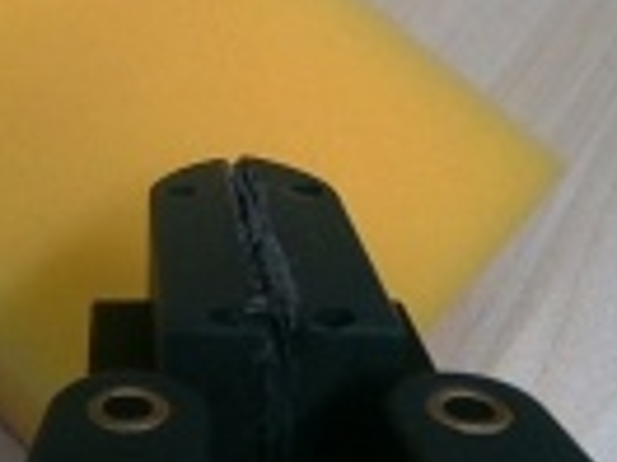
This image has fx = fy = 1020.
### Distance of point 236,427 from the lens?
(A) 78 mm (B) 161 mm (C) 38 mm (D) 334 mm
A

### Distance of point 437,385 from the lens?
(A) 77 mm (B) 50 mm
A

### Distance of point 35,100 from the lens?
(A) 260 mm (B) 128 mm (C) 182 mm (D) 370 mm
B

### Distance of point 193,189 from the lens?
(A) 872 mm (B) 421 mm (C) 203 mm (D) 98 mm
D

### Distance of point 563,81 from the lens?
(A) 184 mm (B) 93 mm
A

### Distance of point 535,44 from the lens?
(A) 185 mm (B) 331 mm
A

